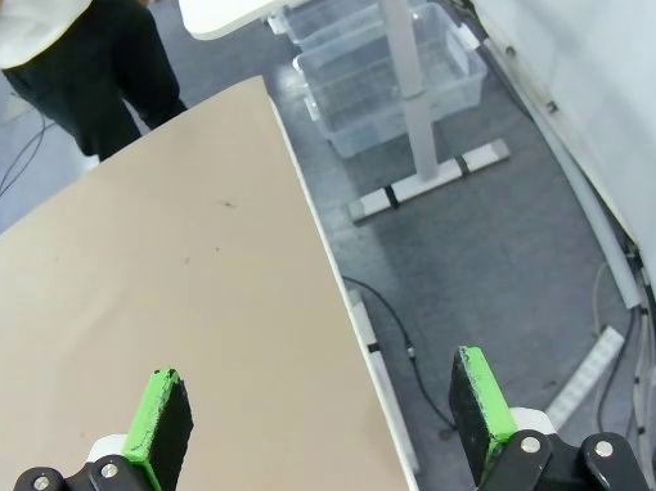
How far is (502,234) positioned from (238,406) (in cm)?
104.7

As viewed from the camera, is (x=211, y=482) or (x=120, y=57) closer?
(x=211, y=482)

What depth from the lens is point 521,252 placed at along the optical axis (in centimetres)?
120.1

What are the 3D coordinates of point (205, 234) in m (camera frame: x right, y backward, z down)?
(-0.119, -0.435, -0.011)

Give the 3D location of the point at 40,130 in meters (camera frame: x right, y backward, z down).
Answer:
(-1.431, -1.948, -0.589)

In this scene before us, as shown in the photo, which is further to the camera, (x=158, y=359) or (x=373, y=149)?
(x=373, y=149)

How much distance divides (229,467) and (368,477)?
116 millimetres

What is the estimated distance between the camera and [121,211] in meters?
0.471

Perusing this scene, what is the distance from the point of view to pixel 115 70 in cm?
88.4

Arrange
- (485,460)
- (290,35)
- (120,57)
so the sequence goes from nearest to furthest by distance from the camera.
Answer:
(485,460) → (120,57) → (290,35)

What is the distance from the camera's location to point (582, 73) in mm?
942

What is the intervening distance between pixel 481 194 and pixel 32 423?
122.1 centimetres

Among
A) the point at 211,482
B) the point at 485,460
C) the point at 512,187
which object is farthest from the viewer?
the point at 512,187

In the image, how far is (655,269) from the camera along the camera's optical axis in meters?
0.934

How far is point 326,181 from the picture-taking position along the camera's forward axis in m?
1.422

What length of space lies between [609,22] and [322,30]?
3.743ft

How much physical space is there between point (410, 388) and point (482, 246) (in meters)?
0.435

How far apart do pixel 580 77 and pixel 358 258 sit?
77.7cm

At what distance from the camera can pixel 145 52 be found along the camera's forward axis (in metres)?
0.907

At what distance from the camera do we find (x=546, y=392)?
1.053m

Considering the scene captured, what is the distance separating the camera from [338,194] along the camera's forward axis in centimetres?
139.7

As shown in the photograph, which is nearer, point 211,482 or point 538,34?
point 211,482

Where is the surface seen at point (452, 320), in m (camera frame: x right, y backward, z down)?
(0.329, -1.180, 0.197)
